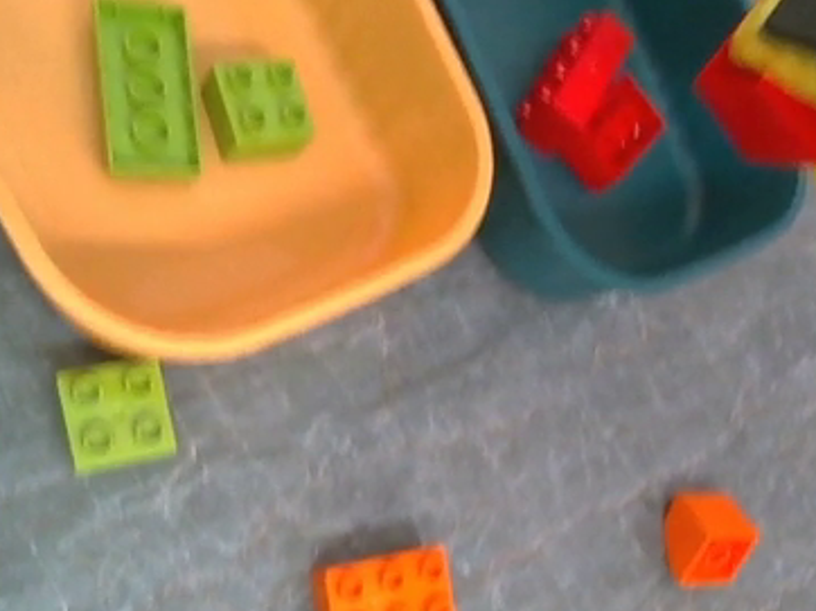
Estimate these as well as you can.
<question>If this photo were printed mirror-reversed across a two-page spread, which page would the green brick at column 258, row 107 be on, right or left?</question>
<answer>right</answer>
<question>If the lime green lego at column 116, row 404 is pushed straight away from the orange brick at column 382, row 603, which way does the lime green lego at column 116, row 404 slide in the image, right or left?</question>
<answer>left</answer>
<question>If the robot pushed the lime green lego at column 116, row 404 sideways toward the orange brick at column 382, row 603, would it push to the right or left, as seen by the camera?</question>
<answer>right</answer>
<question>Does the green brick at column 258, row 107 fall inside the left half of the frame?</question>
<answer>yes</answer>
